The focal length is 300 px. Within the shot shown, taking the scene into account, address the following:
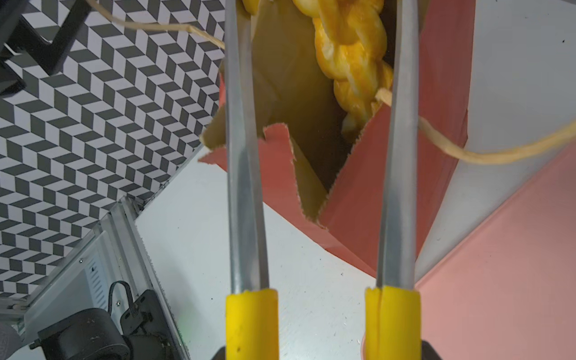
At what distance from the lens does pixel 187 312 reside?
0.450m

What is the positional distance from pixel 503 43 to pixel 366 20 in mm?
341

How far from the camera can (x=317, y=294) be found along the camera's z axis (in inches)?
15.00

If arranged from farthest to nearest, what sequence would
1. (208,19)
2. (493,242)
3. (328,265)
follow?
(208,19) > (328,265) > (493,242)

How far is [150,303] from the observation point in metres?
0.472

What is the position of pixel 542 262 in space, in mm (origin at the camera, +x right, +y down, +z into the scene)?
(260, 78, 300)

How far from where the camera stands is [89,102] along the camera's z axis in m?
0.477

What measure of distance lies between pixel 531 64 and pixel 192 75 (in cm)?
51.7

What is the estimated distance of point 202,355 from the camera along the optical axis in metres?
0.414

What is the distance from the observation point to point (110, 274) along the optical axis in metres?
0.541

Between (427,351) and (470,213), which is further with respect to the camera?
(470,213)

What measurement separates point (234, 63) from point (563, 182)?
0.389 metres

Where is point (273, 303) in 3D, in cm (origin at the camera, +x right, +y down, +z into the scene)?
(-0.3, 2.9, 7.6)

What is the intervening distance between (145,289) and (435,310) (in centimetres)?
43.1

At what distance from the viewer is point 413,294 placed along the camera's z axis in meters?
0.073

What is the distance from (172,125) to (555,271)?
591 mm

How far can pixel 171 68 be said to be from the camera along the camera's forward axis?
519mm

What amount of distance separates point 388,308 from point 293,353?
13.40 inches

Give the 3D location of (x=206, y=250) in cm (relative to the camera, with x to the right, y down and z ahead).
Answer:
(-12.6, 10.4, 47.8)

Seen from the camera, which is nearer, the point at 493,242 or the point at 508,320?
the point at 508,320

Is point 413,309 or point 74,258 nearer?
point 413,309

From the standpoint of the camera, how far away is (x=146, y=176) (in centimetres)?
61.0

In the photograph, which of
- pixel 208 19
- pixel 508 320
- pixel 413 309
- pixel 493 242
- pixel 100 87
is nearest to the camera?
pixel 413 309
